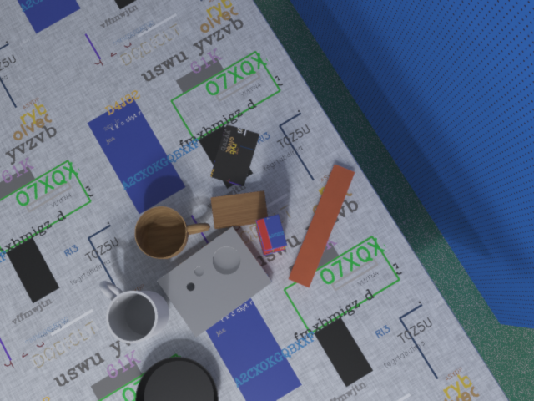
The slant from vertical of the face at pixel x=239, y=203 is 90 deg.
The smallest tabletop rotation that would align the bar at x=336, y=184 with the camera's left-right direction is 68 deg.
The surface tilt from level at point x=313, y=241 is 0 deg.
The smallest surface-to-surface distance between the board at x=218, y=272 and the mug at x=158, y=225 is 0.5 inches.
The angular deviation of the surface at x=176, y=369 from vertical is 90 deg.
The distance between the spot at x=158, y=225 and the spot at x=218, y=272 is 4.6 inches.
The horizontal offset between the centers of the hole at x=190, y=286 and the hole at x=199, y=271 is 1.0 inches.
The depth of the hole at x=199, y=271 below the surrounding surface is 0.2 inches.
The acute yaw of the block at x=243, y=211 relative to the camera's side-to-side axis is 8 deg.
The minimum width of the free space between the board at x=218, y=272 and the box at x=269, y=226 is 0.5 inches.
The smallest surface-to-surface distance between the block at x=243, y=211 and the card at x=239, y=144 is 0.6 inches.
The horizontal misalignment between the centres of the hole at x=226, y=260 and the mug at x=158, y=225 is 3.8 inches.
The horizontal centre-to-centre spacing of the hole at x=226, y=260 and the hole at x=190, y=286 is 2.5 inches.
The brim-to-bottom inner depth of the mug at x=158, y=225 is 2.4 inches.
